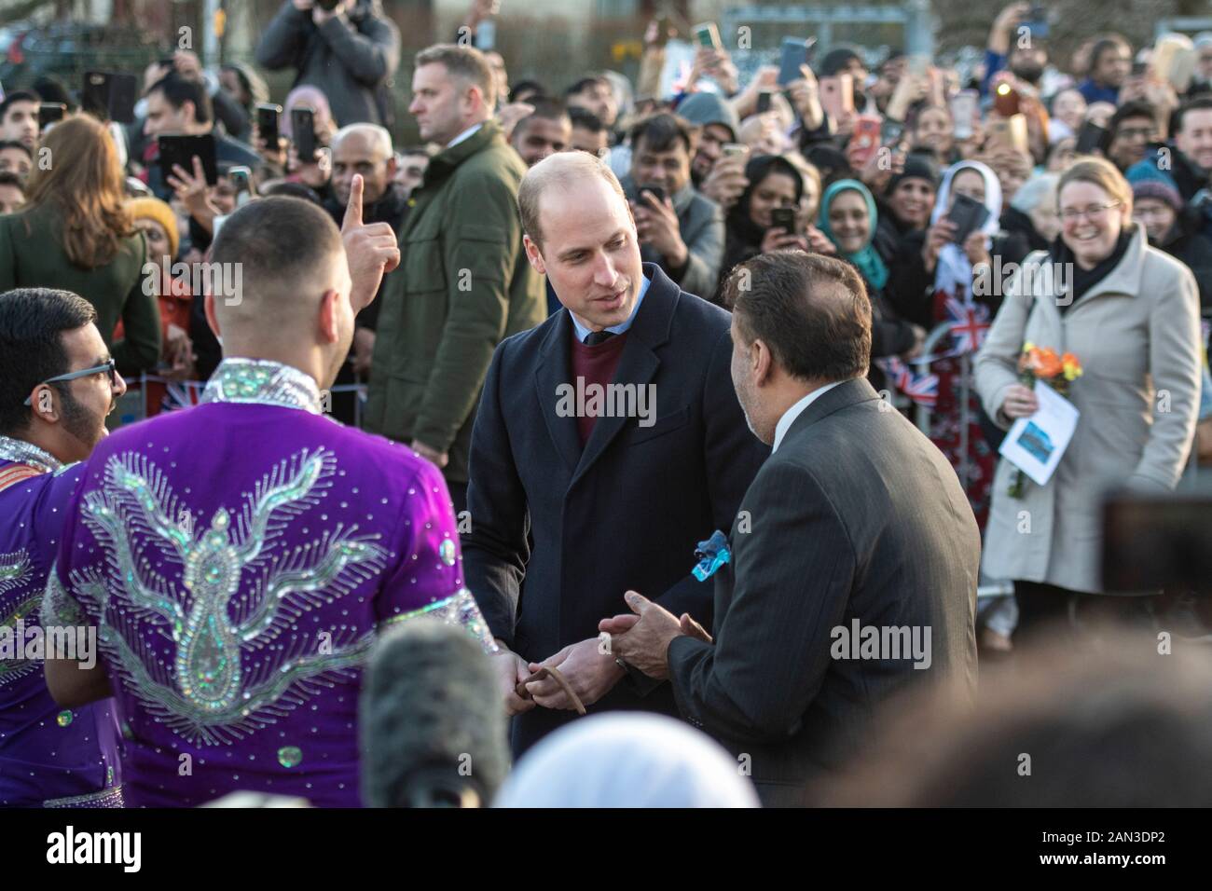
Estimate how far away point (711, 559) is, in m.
3.219
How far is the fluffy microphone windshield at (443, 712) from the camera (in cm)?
135.7
